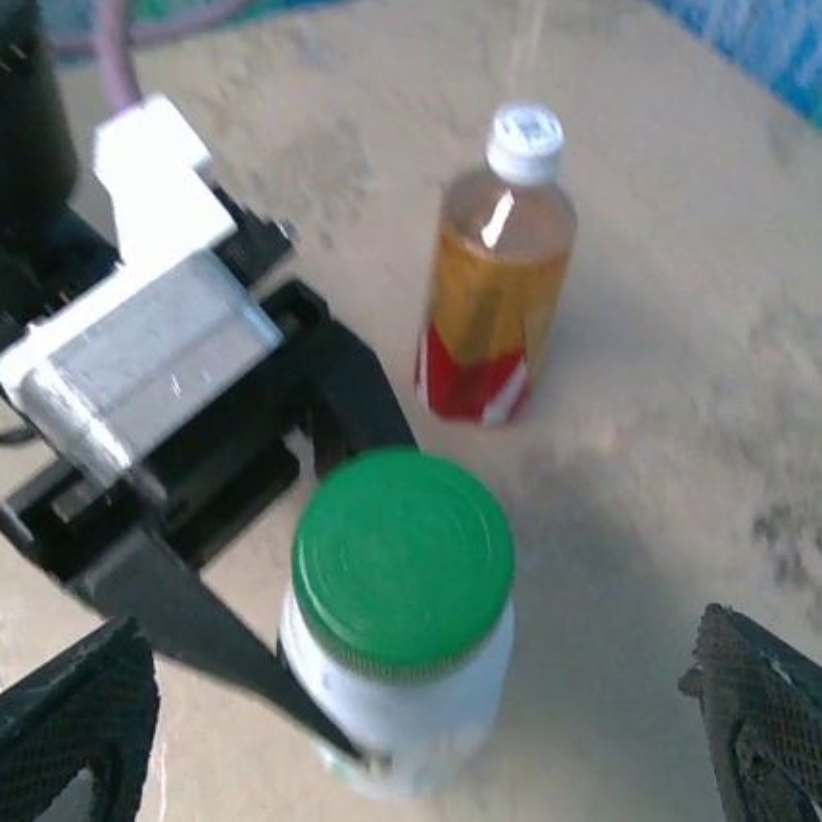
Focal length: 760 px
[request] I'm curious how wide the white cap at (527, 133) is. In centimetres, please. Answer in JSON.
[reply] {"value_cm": 3.0}
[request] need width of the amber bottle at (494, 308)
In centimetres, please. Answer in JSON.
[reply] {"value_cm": 6.2}
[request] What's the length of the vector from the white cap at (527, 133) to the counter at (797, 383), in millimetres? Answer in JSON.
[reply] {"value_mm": 280}
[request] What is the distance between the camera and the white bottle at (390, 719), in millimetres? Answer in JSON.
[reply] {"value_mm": 155}
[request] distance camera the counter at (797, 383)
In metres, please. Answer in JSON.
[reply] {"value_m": 0.482}
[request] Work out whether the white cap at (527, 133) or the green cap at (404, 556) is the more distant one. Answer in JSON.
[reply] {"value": "white cap"}
